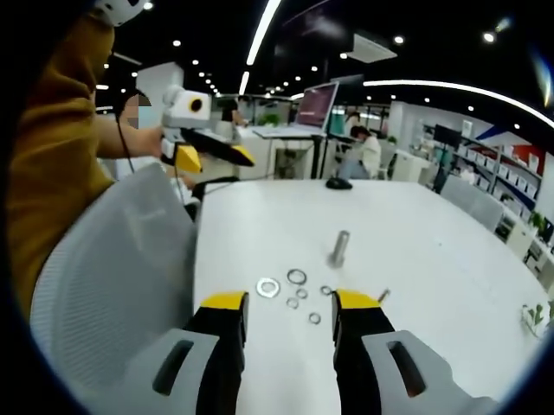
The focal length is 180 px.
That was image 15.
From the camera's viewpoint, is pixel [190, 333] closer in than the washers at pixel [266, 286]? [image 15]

yes

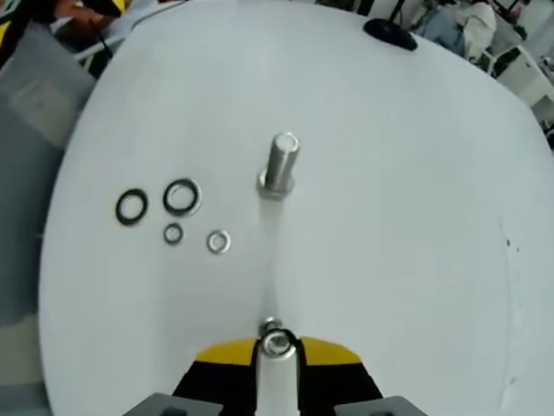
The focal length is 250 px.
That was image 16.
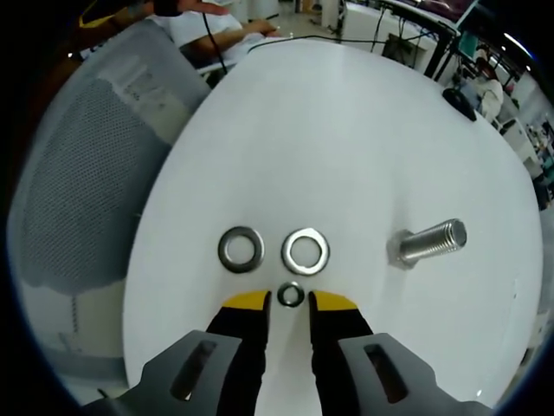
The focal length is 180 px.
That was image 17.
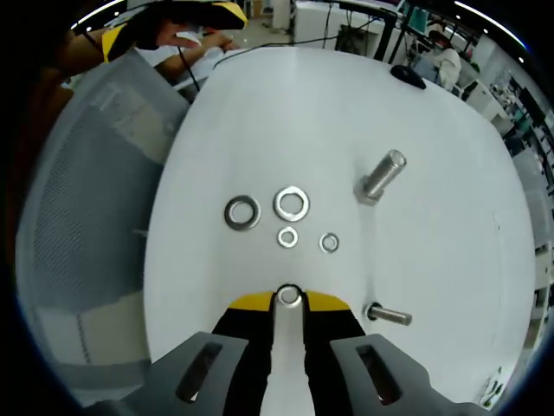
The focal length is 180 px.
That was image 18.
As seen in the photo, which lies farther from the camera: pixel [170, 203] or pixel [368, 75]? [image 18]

pixel [368, 75]

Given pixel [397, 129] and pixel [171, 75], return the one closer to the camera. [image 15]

pixel [171, 75]

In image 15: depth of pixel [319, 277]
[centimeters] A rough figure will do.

28 cm

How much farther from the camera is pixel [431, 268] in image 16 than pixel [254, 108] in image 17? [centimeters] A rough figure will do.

4 cm

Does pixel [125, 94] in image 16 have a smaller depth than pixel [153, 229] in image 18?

no

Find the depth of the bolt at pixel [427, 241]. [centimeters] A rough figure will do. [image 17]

9 cm

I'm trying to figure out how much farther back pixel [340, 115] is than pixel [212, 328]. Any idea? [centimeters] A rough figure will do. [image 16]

9 cm

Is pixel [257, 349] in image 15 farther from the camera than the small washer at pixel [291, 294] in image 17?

yes

